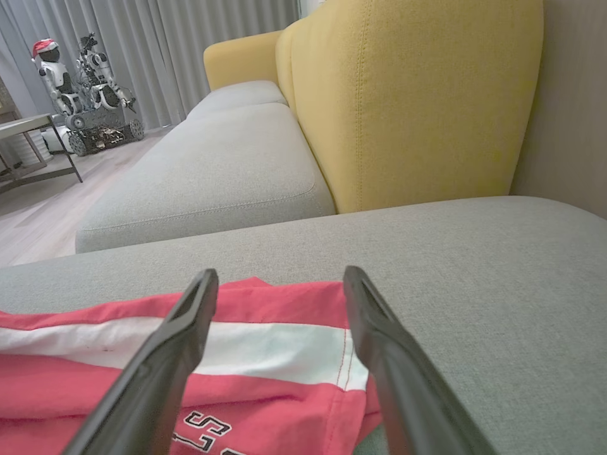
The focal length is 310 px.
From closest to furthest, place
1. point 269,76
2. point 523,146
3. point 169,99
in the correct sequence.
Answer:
point 523,146, point 269,76, point 169,99

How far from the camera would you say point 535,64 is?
49.6 cm

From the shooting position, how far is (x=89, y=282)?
35.5cm

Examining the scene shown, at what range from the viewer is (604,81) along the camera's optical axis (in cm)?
43.0

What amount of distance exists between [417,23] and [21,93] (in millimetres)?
4076

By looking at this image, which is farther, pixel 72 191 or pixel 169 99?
pixel 169 99

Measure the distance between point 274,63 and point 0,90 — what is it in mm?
2478

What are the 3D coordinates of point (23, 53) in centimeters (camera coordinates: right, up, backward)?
(-288.4, 181.8, -300.3)

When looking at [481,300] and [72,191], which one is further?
[72,191]

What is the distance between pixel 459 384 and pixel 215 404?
0.161 m

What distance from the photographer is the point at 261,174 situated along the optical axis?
682mm

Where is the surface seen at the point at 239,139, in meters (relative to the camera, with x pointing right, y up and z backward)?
(-0.189, 0.257, -0.919)

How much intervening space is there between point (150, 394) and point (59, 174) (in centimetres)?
269.8

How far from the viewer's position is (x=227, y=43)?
2.621 metres

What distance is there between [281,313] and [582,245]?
13.02 inches

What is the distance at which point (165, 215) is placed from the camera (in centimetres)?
61.1

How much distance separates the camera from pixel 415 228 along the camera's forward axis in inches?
15.34

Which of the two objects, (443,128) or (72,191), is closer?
(443,128)

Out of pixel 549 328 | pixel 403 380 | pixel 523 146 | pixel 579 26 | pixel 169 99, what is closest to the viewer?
pixel 403 380

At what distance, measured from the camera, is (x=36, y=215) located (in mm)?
1668

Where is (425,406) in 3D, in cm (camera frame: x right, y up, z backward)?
(2.4, -3.5, -6.0)

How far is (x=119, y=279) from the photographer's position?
0.351m
